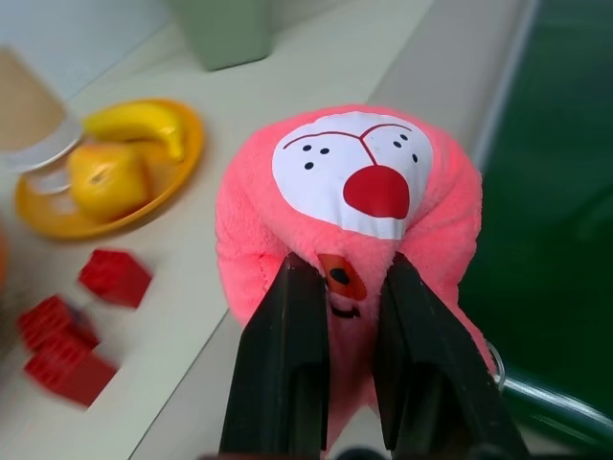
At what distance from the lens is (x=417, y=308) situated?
6.8 cm

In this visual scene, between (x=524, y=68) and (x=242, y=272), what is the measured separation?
28.2 centimetres

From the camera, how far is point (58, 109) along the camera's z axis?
0.313 meters

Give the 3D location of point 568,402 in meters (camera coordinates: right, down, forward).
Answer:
(0.102, 0.066, 0.144)

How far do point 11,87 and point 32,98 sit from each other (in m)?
0.014

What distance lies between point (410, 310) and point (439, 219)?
4.1 cm

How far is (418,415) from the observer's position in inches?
2.58

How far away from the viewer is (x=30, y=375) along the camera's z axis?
0.222 meters

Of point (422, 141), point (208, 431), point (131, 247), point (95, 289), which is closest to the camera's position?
point (422, 141)

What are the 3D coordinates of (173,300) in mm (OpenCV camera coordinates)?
(-99, 51, 283)

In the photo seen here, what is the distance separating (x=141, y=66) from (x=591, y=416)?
623 mm

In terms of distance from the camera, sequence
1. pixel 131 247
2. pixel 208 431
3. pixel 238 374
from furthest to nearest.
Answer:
1. pixel 131 247
2. pixel 208 431
3. pixel 238 374

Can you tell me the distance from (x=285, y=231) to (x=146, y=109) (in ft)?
1.211

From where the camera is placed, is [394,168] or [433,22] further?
[433,22]

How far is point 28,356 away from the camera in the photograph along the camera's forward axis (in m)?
0.272

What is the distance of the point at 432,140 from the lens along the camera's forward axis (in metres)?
0.098

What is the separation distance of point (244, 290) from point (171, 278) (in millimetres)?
207

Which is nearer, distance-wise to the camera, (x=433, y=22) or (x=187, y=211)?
(x=187, y=211)

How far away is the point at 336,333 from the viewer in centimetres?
7.8

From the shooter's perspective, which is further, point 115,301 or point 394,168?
point 115,301

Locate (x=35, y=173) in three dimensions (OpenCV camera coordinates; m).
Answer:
(-0.233, -0.051, 0.321)

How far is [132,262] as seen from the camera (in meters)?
0.274

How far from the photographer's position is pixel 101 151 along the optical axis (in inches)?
11.95
